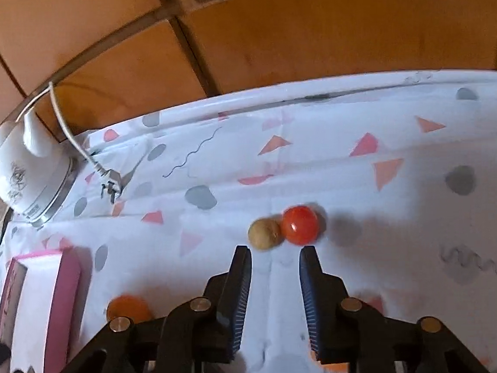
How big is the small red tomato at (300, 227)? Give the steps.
Physical span ≈ 3.0 cm
Endpoints: (300, 205), (300, 245)
Span in the image = 245 − 205 = 40 px
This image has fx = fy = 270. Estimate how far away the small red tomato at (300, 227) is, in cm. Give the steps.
Distance from the camera = focal length × physical span / span in the image = 270 × 3.0 / 40 = 20.2 cm
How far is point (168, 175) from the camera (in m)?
0.292
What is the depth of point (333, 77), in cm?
28.7
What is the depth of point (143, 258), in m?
0.225
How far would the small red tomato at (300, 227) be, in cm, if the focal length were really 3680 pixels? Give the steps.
Distance from the camera = focal length × physical span / span in the image = 3680 × 3.0 / 40 = 276.0 cm
